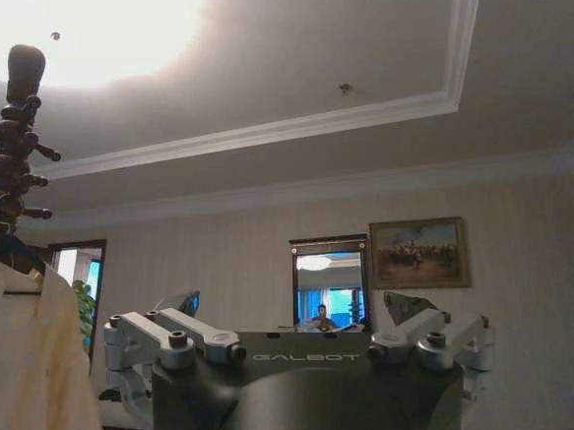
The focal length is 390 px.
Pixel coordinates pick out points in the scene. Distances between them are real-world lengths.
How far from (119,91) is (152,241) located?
7.186 ft

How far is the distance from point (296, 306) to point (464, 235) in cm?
162.5

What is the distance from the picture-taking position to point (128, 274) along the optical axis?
14.371 ft

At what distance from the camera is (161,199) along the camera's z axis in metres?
4.399

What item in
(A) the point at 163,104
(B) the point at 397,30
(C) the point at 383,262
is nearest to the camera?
(B) the point at 397,30

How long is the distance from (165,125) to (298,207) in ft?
5.091

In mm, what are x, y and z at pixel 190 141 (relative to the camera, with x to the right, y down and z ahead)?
(-831, -636, 3274)

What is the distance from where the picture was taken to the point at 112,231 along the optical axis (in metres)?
4.608

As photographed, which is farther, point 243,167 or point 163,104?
point 243,167

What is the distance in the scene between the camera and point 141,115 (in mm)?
2896

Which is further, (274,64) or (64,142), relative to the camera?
(64,142)

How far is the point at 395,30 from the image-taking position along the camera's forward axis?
6.998ft

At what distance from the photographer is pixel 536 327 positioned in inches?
121.20

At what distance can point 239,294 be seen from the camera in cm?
389.9

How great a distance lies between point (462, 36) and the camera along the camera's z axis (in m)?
2.095

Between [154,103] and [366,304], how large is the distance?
7.986 ft

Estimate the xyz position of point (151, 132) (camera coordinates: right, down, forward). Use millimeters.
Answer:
(-1131, -689, 3150)

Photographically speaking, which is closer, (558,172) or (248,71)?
(248,71)

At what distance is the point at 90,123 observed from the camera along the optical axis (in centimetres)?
297.2

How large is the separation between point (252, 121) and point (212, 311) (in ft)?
6.643

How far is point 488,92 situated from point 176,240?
3292 mm

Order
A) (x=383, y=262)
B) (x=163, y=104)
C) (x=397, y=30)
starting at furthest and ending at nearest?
(x=383, y=262)
(x=163, y=104)
(x=397, y=30)

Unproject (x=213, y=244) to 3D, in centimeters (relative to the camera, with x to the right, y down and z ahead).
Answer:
(-80.0, 31.8, 414.2)
